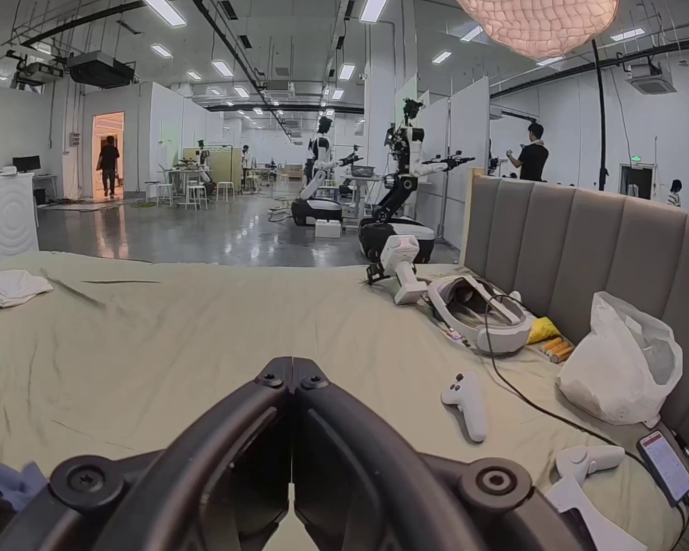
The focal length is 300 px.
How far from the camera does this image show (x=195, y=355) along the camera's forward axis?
0.505m

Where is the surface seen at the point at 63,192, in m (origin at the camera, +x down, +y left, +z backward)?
(-1.687, 6.453, -4.516)

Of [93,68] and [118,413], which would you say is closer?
[118,413]

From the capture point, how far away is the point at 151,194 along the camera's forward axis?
543.8 cm

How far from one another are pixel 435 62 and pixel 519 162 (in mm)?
4040

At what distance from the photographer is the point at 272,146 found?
255.63 inches

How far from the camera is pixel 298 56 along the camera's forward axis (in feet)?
19.586

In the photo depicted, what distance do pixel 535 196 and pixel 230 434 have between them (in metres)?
0.894

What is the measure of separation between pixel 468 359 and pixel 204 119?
7.573 meters

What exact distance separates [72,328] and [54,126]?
25.615 feet

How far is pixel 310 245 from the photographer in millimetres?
3207

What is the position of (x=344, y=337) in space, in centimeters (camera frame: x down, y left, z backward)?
(13.4, -0.1, -63.5)

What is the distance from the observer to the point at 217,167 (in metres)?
6.074

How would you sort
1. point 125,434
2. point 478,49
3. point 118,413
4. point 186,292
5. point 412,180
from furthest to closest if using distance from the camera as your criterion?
point 478,49 → point 412,180 → point 186,292 → point 118,413 → point 125,434

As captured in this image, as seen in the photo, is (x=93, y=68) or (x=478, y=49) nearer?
(x=93, y=68)

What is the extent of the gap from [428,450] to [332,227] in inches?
129.60

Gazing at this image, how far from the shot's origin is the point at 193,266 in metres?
0.937

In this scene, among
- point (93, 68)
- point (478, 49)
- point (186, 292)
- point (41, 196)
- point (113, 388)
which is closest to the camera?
point (113, 388)

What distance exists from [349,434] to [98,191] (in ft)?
26.673

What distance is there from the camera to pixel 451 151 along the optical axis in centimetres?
310.2

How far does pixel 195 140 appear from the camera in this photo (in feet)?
19.780

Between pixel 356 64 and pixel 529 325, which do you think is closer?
pixel 529 325

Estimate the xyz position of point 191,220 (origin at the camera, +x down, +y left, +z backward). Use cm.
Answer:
(-77.4, 227.0, -394.5)
